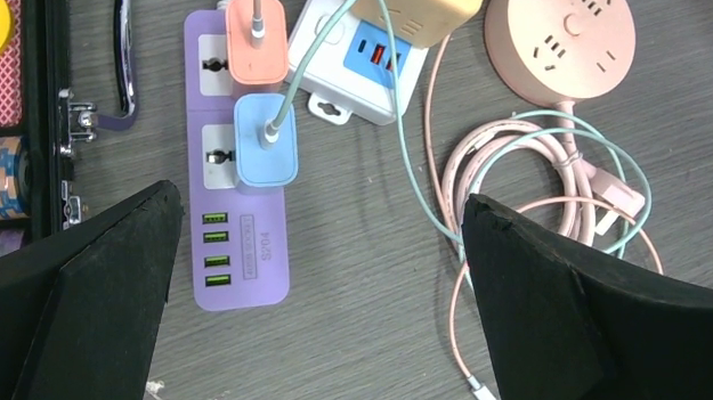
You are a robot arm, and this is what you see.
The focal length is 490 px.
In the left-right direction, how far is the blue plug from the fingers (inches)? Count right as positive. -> -1.0
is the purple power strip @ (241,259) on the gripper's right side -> No.
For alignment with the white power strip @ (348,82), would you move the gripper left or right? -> right
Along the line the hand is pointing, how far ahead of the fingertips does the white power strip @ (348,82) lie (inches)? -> 4.9
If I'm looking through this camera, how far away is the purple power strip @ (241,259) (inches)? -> 9.9
